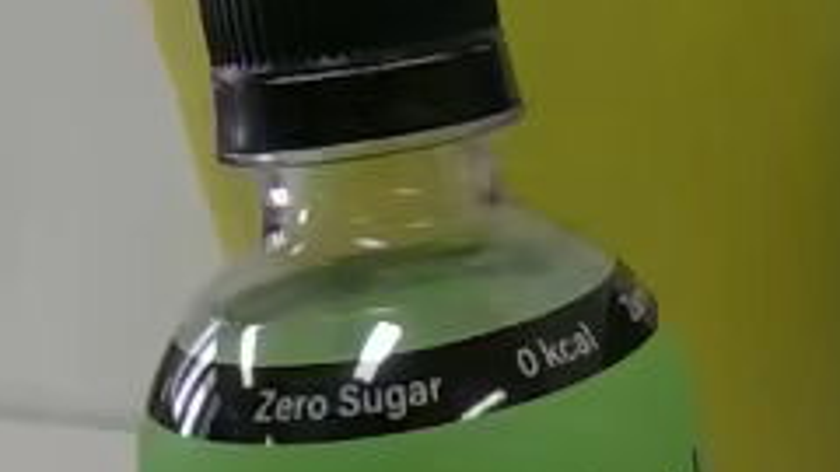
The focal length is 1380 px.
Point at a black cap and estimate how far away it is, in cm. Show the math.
Pixel: (390, 22)
Endpoints: (211, 52), (498, 11)
Apparent size = √((498 − 211)² + (52 − 11)²) = 290 px
Actual size ≈ 2.8 cm
Depth = focal length × actual size / apparent size = 1380 × 2.8 / 290 = 13.3 cm
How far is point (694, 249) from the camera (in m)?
0.325
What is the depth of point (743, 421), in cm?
34.6
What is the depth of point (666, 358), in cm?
14.3
